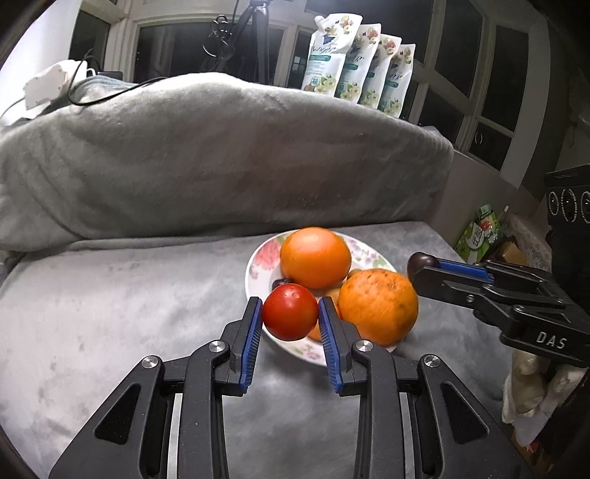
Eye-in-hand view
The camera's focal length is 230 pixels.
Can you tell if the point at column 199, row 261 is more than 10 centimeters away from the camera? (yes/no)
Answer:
Yes
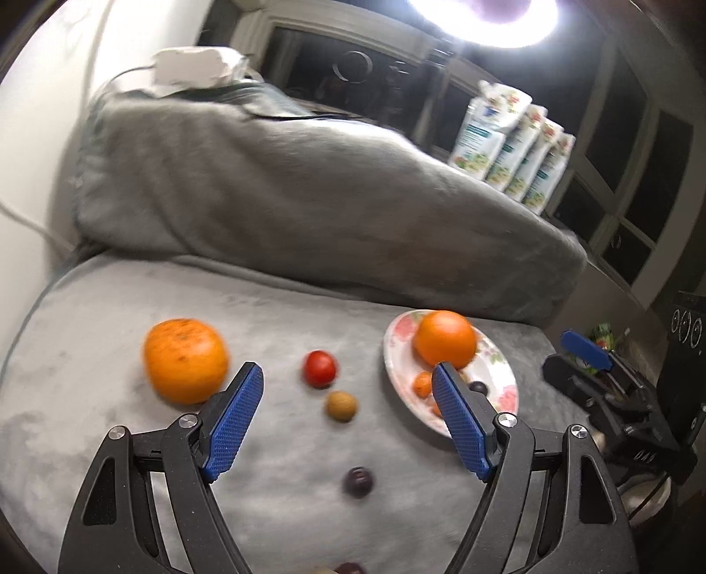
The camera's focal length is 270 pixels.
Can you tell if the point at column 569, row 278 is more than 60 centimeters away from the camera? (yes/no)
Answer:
No
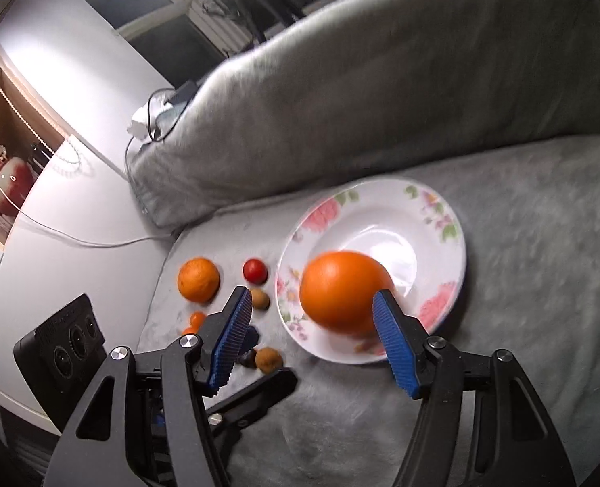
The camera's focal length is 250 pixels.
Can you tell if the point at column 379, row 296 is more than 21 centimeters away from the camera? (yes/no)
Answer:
No
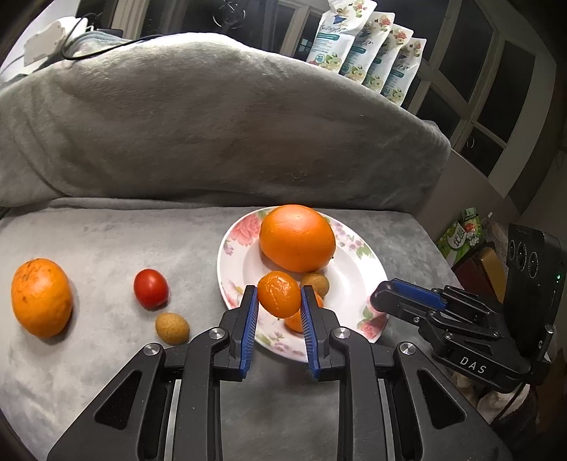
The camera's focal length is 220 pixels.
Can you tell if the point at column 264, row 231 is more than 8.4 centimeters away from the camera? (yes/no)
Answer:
Yes
